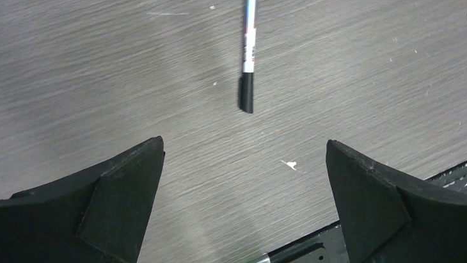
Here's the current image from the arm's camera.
Input: Can you confirm the jaws are lined up with the marker @ (247, 87) to within 4 cm?
A: No
B: Yes
Output: A
Input: How far in the gripper's pointing direction does the marker @ (247, 87) lie beyond the fingertips?
A: 5 cm
B: 18 cm
C: 8 cm
D: 12 cm
Output: D
